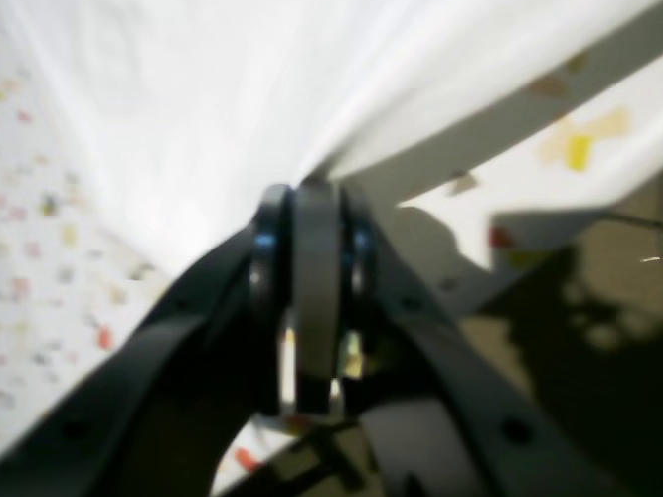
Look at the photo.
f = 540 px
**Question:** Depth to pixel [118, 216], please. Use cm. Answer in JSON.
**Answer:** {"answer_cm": 24.8}

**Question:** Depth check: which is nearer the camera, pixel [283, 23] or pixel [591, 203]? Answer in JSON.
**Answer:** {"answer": "pixel [591, 203]"}

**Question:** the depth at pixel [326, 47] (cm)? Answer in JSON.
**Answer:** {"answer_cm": 18.1}

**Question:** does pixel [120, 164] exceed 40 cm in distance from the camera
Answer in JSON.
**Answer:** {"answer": false}

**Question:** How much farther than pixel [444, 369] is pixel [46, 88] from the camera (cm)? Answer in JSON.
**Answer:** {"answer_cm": 20.8}

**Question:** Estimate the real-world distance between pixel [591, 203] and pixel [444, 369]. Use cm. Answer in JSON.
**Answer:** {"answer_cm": 8.4}

